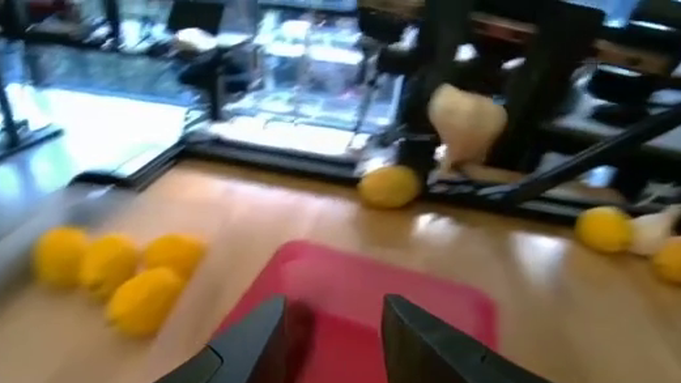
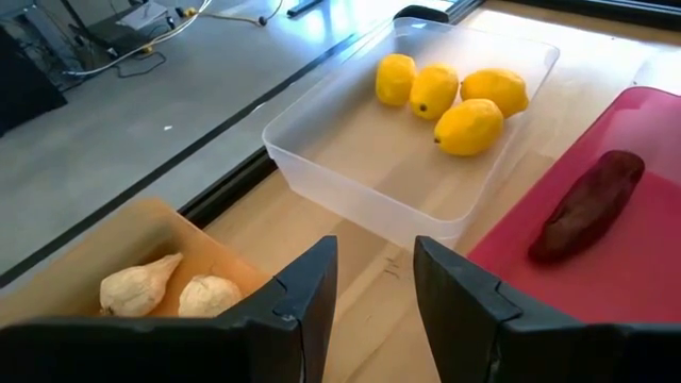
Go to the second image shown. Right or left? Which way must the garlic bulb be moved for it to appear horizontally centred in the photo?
right
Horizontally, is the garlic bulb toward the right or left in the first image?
right
